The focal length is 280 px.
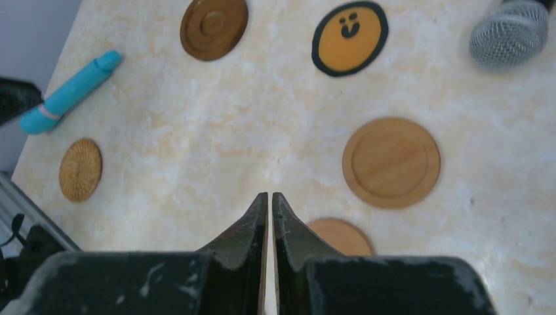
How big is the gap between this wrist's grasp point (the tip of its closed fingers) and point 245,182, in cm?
19.9

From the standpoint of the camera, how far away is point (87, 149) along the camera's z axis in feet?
1.55

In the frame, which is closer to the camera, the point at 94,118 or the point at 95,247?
the point at 95,247

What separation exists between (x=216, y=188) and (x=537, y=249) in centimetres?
32.0

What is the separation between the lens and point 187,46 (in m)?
0.41

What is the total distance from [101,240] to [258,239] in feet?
1.48

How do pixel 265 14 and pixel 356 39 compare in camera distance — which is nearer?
pixel 356 39

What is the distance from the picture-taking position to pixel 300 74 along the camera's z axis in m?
0.34

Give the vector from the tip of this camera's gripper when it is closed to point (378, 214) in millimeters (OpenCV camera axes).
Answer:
(103, 33, 129)

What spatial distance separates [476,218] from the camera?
24.5 centimetres

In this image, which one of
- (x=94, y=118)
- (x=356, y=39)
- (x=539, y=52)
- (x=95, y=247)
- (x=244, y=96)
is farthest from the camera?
(x=94, y=118)

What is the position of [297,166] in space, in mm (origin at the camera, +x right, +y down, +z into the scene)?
(22, 8, 321)

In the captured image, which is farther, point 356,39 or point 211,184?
point 211,184

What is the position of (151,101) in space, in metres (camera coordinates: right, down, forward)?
(-0.196, -0.089, 0.435)

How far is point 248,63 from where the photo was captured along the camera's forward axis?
36.9cm

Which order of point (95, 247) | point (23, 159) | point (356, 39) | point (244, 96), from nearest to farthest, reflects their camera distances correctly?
1. point (356, 39)
2. point (244, 96)
3. point (95, 247)
4. point (23, 159)

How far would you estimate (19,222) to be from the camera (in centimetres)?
52.6

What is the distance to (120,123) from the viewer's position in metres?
0.46

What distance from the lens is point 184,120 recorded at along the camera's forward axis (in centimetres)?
40.0

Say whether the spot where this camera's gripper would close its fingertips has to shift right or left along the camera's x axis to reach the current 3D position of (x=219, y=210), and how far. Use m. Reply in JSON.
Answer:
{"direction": "left", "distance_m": 0.070}

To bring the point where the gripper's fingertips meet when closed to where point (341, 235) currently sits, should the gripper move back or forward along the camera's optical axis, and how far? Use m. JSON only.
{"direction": "forward", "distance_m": 0.135}

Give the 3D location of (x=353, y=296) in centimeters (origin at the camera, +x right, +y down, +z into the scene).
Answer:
(0.8, 1.5, 3.0)

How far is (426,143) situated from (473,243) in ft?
0.31

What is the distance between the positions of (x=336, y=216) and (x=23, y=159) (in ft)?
2.08

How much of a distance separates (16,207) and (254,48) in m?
0.56

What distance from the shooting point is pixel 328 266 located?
1.28 inches

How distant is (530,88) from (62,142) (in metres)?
0.67
